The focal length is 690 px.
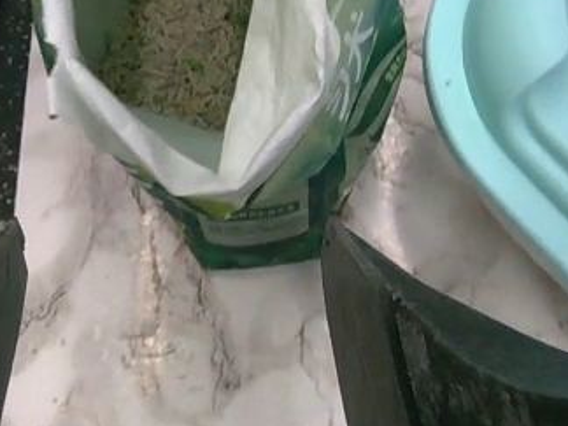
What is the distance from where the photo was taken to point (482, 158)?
0.798 feet

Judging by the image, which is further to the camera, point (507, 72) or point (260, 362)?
point (260, 362)

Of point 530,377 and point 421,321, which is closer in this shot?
point 530,377

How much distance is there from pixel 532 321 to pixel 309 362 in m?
0.098

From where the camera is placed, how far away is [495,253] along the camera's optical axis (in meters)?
0.327

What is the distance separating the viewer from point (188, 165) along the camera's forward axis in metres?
0.142

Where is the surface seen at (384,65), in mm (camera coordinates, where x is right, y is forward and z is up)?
(36, 250, 53)

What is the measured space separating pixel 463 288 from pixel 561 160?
0.352 ft

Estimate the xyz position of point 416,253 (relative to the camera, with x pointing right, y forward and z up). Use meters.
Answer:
(0.060, 0.330, -0.018)

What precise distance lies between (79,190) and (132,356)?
91 millimetres

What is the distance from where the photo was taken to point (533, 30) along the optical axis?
229mm

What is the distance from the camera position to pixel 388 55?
0.819ft

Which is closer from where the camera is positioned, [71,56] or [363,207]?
[71,56]

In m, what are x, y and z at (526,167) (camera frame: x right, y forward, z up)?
(0.079, 0.236, 0.016)

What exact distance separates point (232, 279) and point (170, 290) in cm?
3.0

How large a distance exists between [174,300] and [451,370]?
260 mm

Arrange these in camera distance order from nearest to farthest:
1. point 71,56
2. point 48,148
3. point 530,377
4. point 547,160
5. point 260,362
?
point 530,377 → point 71,56 → point 547,160 → point 260,362 → point 48,148

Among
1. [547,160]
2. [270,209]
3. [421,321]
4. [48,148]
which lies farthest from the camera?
[48,148]

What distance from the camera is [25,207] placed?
35.2 centimetres

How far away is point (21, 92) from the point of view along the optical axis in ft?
1.240

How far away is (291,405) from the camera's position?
1.031 feet

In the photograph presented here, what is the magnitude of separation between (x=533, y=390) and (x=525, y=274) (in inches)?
10.52

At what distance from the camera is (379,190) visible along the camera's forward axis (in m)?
0.340
